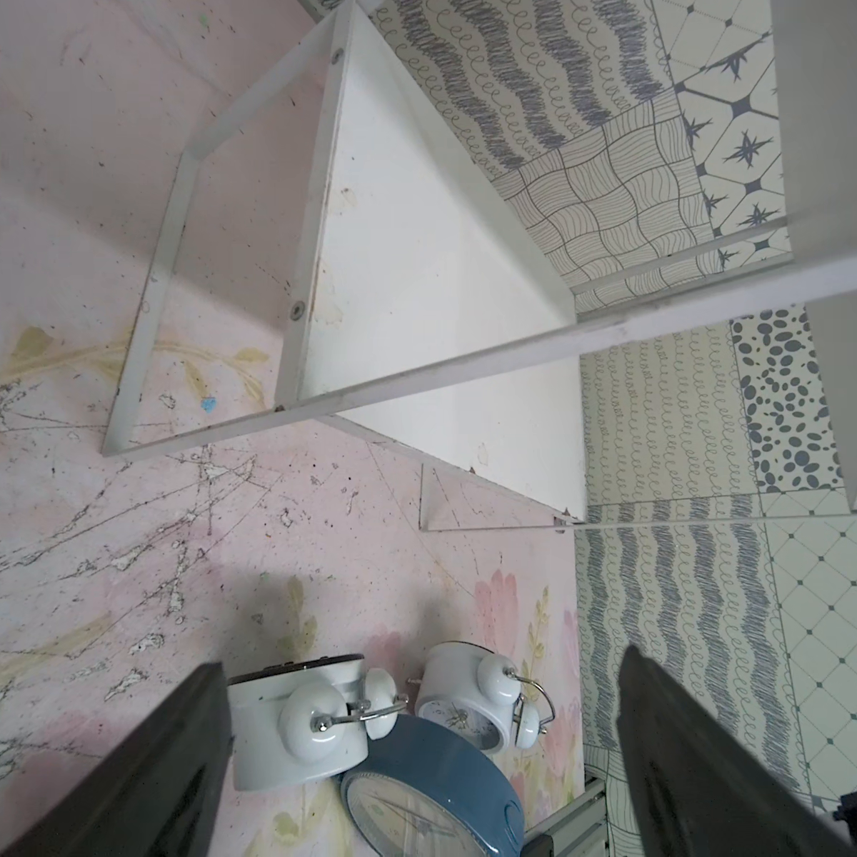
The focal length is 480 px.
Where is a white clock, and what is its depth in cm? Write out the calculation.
Pixel: (470, 698)
Endpoints: (425, 666), (544, 731)
Apparent size = sqrt((544 - 425)^2 + (731 - 666)^2) = 136 px
Physical size ≈ 10.8 cm
Depth = focal length * physical size / apparent size = 480 * 10.8 / 136 = 38.1 cm
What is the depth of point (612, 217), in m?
0.719
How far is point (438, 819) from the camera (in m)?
0.314
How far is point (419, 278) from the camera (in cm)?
24.1
